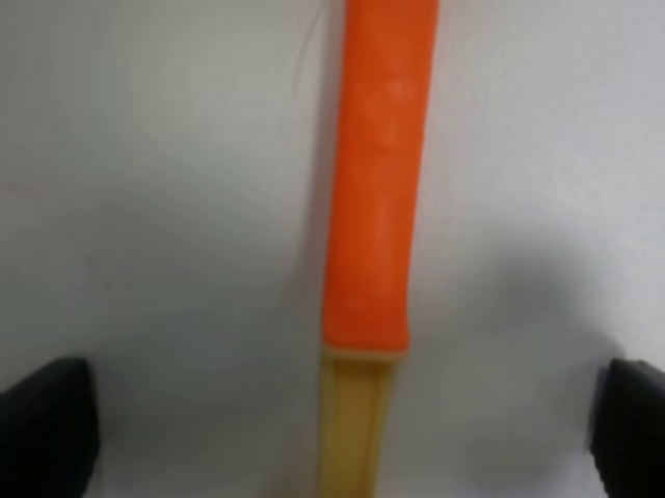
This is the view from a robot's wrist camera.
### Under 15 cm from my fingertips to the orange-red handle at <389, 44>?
Yes

